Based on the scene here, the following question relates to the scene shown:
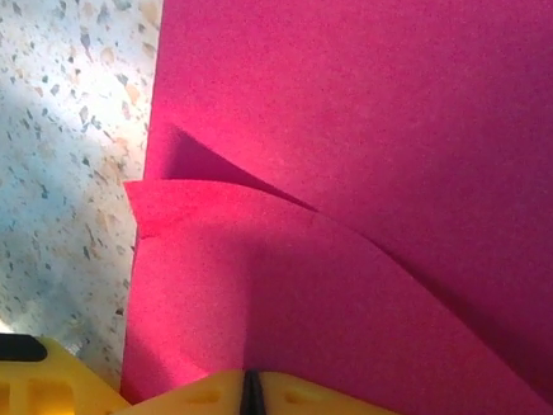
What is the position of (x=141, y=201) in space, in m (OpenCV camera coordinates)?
(-0.025, -0.001, 0.090)

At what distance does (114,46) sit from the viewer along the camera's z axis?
8.4 cm

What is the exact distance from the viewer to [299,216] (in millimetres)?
73

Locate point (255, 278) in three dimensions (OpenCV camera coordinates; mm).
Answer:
(-4, 12, 82)

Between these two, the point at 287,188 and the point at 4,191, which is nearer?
the point at 287,188

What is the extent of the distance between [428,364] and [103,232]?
0.07 meters

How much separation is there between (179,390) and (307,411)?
2.1 centimetres

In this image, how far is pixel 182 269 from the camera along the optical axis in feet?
0.30

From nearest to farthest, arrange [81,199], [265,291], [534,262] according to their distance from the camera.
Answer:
1. [534,262]
2. [265,291]
3. [81,199]

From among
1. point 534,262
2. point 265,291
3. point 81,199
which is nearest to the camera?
point 534,262

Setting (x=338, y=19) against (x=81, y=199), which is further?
(x=81, y=199)

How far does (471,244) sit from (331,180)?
20mm

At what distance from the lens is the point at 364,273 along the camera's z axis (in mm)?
70

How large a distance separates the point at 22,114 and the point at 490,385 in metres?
0.10

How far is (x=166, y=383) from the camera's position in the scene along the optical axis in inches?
4.23

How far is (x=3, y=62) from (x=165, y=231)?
0.176 feet

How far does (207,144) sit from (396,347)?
0.137 ft

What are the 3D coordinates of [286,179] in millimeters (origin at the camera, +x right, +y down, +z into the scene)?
(1, -4, 73)

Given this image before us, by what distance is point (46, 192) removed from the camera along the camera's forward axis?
0.363 ft

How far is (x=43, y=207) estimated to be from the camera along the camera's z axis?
0.372 ft

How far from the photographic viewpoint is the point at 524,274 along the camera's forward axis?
0.199 feet

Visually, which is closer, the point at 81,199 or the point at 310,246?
the point at 310,246

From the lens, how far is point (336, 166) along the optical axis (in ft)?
0.22
